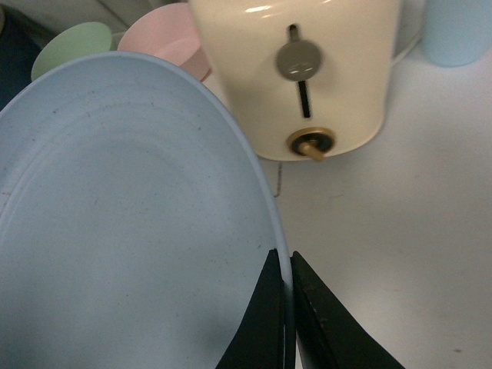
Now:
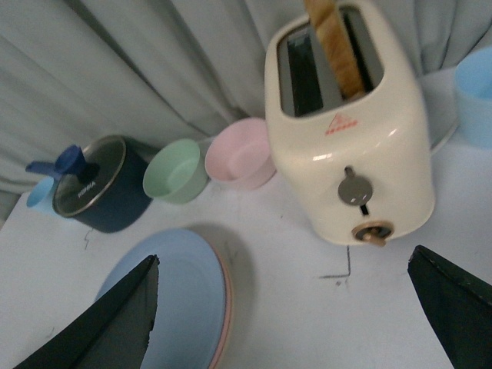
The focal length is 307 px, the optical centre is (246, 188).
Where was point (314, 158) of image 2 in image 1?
[247, 10]
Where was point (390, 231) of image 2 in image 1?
[332, 144]
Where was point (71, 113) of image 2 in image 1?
out of view
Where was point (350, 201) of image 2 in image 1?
[289, 74]
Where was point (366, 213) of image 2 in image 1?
[307, 114]
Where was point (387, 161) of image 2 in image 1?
[347, 25]
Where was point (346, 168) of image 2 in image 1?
[290, 28]
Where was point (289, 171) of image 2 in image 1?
[211, 29]
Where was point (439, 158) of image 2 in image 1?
[393, 74]
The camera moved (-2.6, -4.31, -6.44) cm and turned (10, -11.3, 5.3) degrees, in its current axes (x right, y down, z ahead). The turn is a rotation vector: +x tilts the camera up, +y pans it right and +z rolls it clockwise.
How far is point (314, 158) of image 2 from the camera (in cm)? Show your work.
In image 1: (247, 10)
Lens distortion: small
With the camera's turn undone = (247, 10) rotated by (-10, 11.3, -5.3) degrees = (293, 72)
Shift in y = 72 − 158 = -86 px
Pixels from centre = 72 − 188 = -116 px
Depth = (focal length × move down − pixels from centre × move ahead) / shift = (307 × (-4.31) − (-116) × (-6.44)) / (-86) = (-1323.17 − 747.04) / (-86) = -2070.21 / (-86) = 24.1 cm
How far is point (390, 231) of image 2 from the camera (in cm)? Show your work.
In image 1: (332, 144)
Lens distortion: small
With the camera's turn undone = (332, 144) rotated by (-10, 11.3, -5.3) degrees = (398, 185)
Shift in y = 185 − 231 = -46 px
Pixels from centre = 185 − 188 = -3 px
Depth = (focal length × move down − pixels from centre × move ahead) / shift = (307 × (-4.31) − (-3) × (-6.44)) / (-46) = (-1323.17 − 19.32) / (-46) = -1342.49 / (-46) = 29.2 cm
